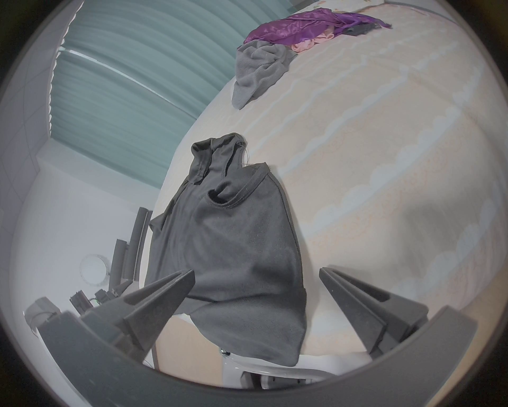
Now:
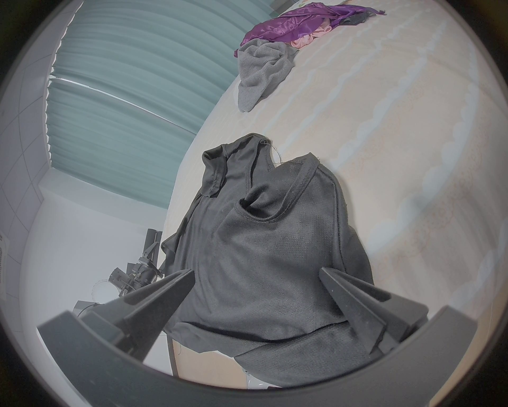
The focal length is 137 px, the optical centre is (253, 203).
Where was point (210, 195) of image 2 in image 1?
[194, 183]
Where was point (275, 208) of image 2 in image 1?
[231, 200]
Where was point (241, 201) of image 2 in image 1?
[210, 191]
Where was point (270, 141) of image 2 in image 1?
[245, 143]
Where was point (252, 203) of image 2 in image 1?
[218, 193]
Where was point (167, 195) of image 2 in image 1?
[162, 175]
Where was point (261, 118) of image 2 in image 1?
[246, 119]
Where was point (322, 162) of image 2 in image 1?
[271, 169]
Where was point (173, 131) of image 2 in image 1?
[174, 113]
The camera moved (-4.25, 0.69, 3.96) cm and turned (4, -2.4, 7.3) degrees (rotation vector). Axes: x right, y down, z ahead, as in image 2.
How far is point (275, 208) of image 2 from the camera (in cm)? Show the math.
In image 1: (231, 200)
Lens distortion: small
Corrected for the turn = (231, 200) rotated by (-4, 2.4, -7.3) degrees = (237, 212)
Disparity in x = 237 - 275 = -38 px
Pixels from centre = 237 - 253 = -16 px
Depth = (focal length * move right - pixels from centre * move ahead) / disparity = (137 * (-4.25) - (-16) * 3.96) / (-38) = (-582.25 - (-63.36)) / (-38) = -518.89 / (-38) = 13.7 cm
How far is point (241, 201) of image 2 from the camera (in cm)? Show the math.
In image 1: (210, 191)
Lens distortion: small
Corrected for the turn = (210, 191) rotated by (-4, 2.4, -7.3) degrees = (216, 206)
Disparity in x = 216 - 241 = -25 px
Pixels from centre = 216 - 253 = -37 px
Depth = (focal length * move right - pixels from centre * move ahead) / disparity = (137 * (-4.25) - (-37) * 3.96) / (-25) = (-582.25 - (-146.52)) / (-25) = -435.73 / (-25) = 17.4 cm
